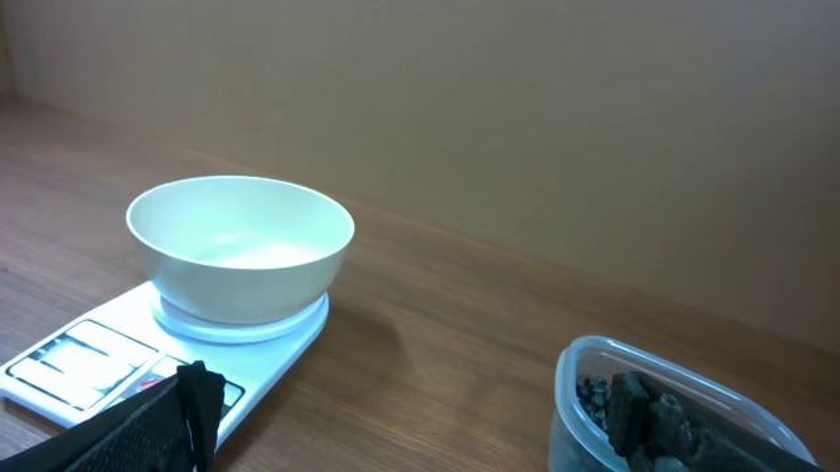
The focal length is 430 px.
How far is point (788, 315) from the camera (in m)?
0.551
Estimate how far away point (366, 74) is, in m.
0.601
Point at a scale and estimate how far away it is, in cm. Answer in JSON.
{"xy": [121, 348], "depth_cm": 29.5}
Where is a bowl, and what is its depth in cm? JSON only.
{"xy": [243, 236], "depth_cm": 40.3}
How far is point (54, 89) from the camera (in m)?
0.787
